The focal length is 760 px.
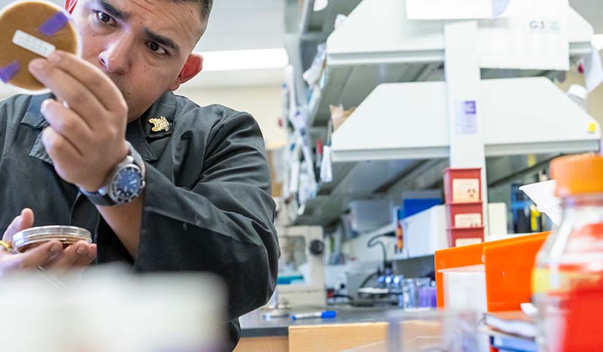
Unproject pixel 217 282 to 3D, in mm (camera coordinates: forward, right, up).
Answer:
(1163, -130, -165)

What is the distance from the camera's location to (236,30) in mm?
6746

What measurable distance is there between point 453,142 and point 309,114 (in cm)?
125

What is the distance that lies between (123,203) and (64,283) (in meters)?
0.19

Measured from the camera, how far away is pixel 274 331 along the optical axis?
277 centimetres

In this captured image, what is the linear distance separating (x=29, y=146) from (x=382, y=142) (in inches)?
58.4

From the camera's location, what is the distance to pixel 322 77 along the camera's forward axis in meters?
3.10

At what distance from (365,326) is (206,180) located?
137cm

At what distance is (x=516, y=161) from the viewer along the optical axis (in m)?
3.14

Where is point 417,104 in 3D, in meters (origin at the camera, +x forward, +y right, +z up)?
(2.77, 0.42, 0.26)

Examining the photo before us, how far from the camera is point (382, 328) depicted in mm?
2691

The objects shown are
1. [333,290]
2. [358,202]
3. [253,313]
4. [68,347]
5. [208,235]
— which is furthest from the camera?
[333,290]

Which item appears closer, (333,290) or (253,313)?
(253,313)

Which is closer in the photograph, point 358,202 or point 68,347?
point 68,347

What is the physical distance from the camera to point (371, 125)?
2.74 meters

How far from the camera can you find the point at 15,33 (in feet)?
2.95

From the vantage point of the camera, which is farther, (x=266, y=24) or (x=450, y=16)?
(x=266, y=24)

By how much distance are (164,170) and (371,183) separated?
269 centimetres

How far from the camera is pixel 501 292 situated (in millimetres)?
1159

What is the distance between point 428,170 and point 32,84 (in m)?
2.89

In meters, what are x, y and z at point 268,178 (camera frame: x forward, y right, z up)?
(1.54, -0.07, -0.01)

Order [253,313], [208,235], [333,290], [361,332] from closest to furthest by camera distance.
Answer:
[208,235] → [361,332] → [253,313] → [333,290]

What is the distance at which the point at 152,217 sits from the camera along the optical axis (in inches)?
40.7
